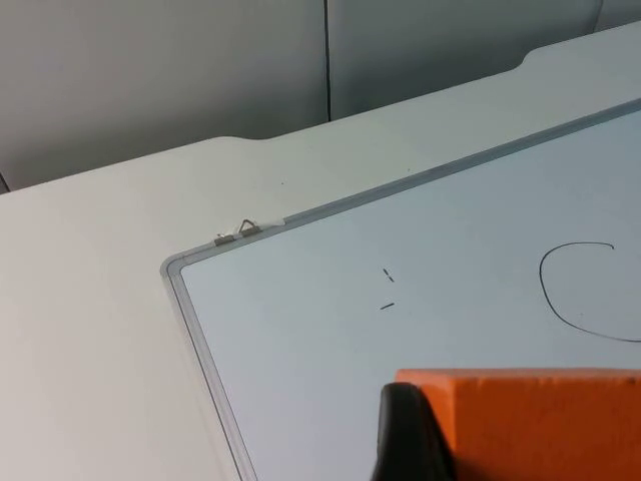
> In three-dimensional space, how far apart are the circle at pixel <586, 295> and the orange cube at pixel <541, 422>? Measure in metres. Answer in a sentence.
A straight line from the circle at pixel <586, 295> to the orange cube at pixel <541, 422> would be 0.454 metres long.
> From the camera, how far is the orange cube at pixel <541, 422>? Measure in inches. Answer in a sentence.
The orange cube at pixel <541, 422> sits 4.0 inches from the camera.
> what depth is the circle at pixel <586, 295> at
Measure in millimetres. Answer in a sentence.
Relative to the camera, the circle at pixel <586, 295> sits at a depth of 517 millimetres.
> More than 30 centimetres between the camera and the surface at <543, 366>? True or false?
true
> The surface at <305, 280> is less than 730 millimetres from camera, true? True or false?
true
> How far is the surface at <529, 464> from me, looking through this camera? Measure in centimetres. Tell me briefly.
The surface at <529, 464> is at a depth of 10.2 centimetres.
